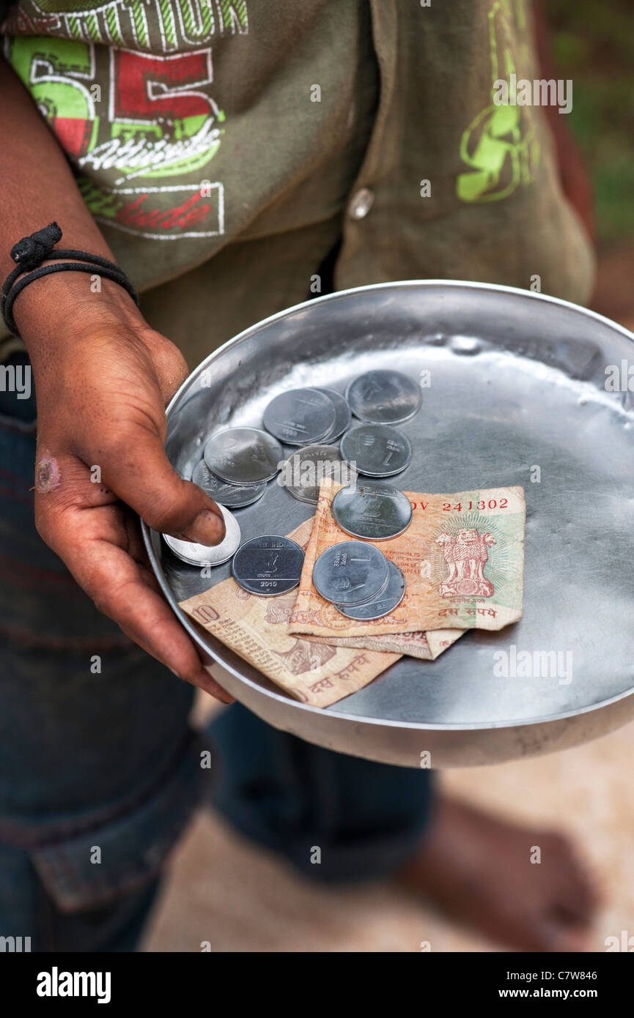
please estimate depth for the coin at column 372, row 511

46.3 centimeters

How far is the 10 rupee banknote at column 431, row 564 away from the coin at column 372, row 511?

2.7 centimeters

Please compare point column 355, row 212 and the 10 rupee banknote at column 431, row 564 and say which is nearer to the camera.

the 10 rupee banknote at column 431, row 564

Is point column 541, row 369 nearer the camera than point column 229, row 661, or is it the reverse?

point column 229, row 661

please estimate depth for point column 218, row 576

45.5 centimeters

